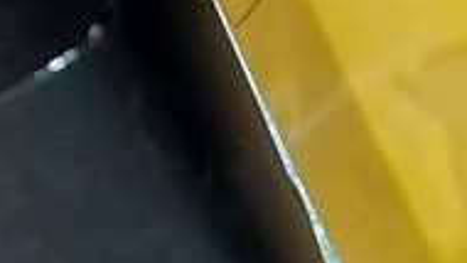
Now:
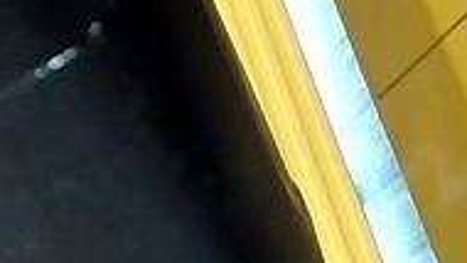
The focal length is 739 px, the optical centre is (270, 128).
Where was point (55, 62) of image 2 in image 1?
on the gripper
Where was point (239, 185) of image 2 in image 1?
on the gripper
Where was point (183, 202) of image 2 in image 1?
on the gripper
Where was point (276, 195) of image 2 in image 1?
on the gripper
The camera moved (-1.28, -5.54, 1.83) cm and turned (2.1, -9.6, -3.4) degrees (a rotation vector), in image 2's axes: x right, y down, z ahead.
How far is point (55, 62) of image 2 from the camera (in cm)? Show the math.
Match in image 1: it moves with the camera, so can't triangulate
Depth ≈ 6.1 cm
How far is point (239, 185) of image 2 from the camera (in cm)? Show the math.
Match in image 1: it moves with the camera, so can't triangulate
Depth ≈ 7.5 cm
